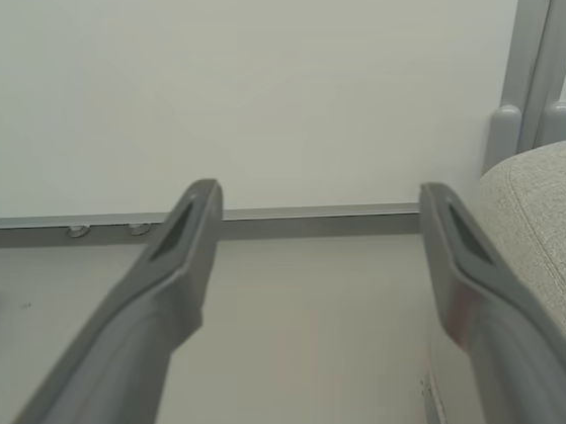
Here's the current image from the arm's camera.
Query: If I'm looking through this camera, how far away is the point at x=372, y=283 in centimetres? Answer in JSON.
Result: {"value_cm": 68.1}
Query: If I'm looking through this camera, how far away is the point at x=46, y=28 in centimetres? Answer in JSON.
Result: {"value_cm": 54.8}
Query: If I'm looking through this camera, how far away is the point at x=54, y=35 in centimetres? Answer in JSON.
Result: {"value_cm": 55.2}
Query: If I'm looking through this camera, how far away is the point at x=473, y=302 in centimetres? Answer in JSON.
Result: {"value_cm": 8.3}
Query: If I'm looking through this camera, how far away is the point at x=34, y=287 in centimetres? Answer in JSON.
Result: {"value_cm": 72.2}
